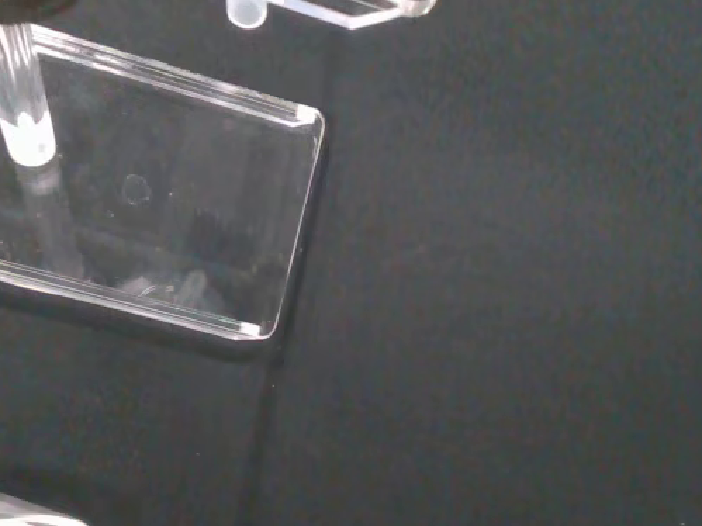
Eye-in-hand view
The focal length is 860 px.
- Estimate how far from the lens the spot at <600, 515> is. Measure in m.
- Roughly 0.317m.
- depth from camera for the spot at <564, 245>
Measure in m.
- That's 0.352m.
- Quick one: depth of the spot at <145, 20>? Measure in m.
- Around 0.341m.
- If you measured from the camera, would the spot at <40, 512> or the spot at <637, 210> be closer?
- The spot at <40, 512> is closest.
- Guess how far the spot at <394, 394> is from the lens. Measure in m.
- The camera is 0.314m from the spot at <394, 394>.
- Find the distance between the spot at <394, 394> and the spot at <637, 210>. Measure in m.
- Roughly 0.136m.
